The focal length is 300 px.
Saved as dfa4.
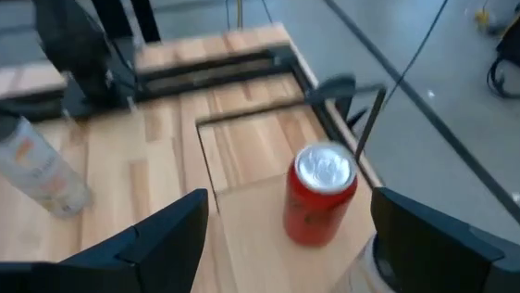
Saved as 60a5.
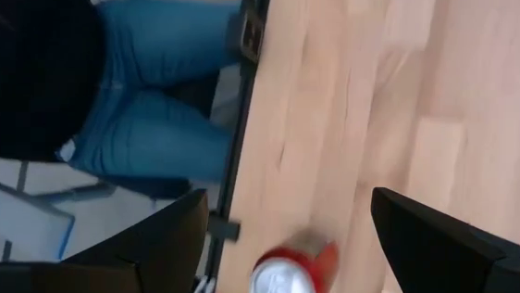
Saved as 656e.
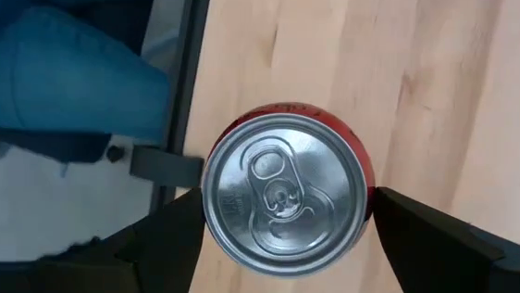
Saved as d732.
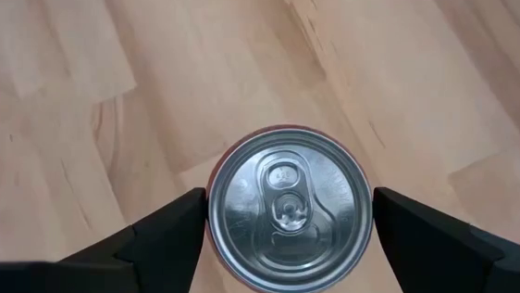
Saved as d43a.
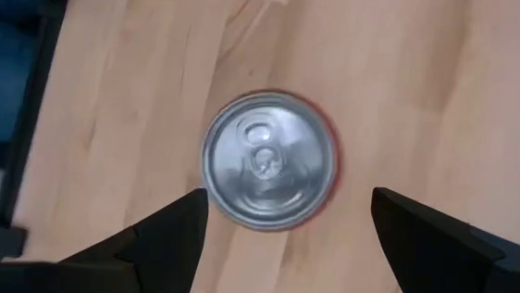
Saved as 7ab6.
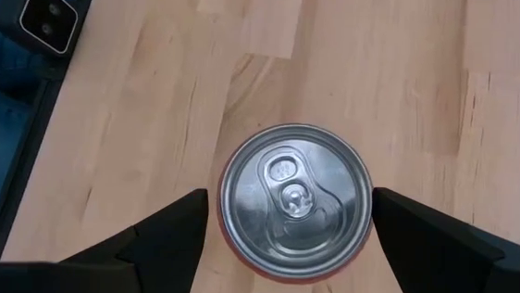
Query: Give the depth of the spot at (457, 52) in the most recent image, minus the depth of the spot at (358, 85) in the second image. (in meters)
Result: -0.10 meters
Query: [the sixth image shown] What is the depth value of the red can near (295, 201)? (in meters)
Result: approximately 0.10 meters
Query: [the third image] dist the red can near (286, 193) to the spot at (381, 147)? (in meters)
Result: approximately 0.13 meters
